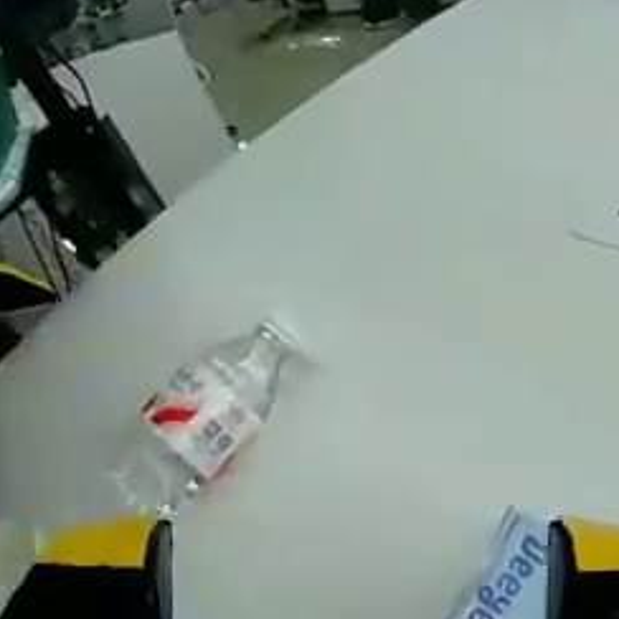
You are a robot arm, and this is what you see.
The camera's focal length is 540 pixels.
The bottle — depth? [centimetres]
29.0
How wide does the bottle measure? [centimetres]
5.9
